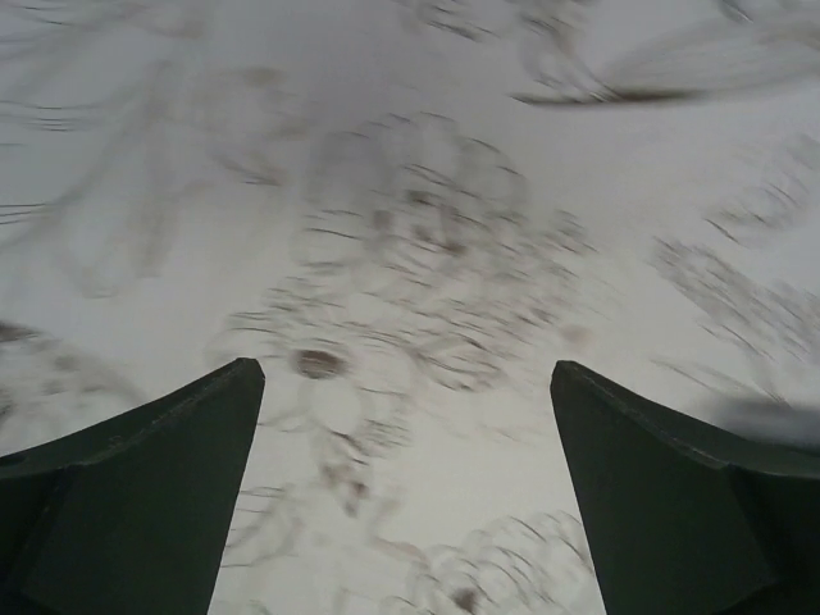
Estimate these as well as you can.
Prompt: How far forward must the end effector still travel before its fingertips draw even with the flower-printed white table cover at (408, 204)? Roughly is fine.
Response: The axial distance from the jaws to the flower-printed white table cover at (408, 204) is 4 in.

